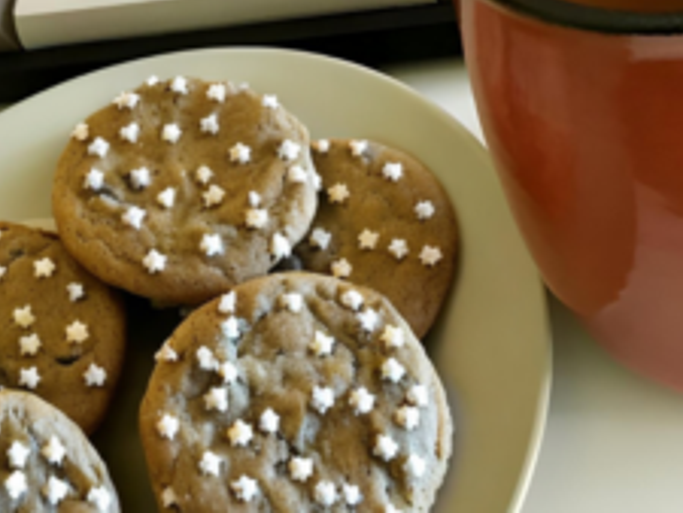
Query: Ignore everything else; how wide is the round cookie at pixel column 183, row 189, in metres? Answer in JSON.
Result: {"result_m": 0.06}
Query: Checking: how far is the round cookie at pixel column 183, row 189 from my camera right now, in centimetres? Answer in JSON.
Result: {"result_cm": 43}
